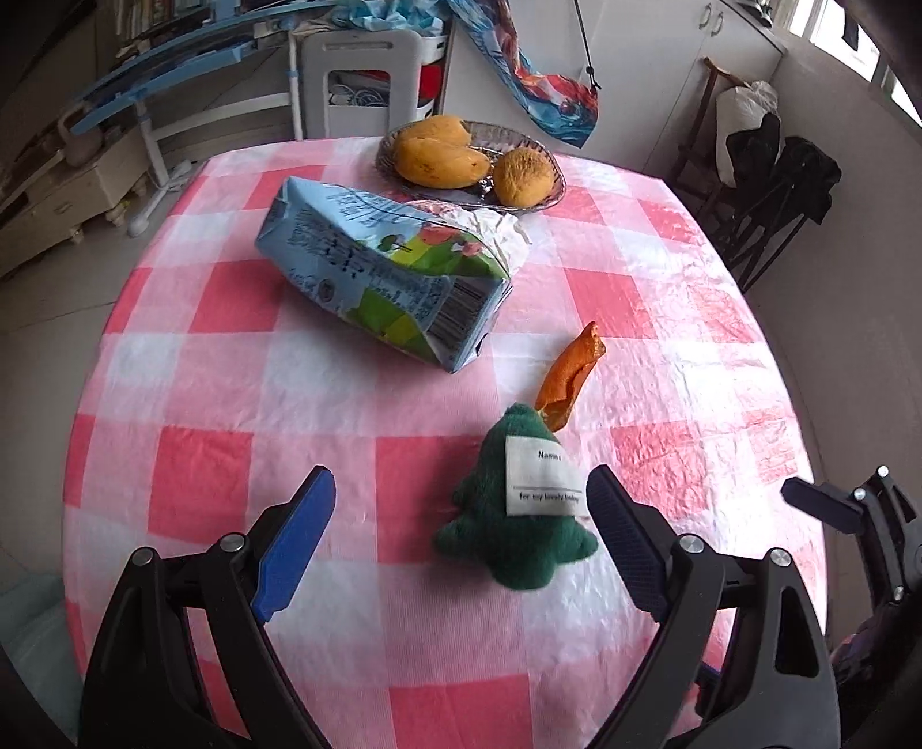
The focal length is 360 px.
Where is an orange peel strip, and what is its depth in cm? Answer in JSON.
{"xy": [571, 375], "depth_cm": 16.2}
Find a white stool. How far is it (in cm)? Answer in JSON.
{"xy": [361, 81], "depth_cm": 72.0}
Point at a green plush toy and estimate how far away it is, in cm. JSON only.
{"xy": [519, 519], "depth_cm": 11.4}
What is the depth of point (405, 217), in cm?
15.0
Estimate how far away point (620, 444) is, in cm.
16.3
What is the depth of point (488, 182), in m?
0.24
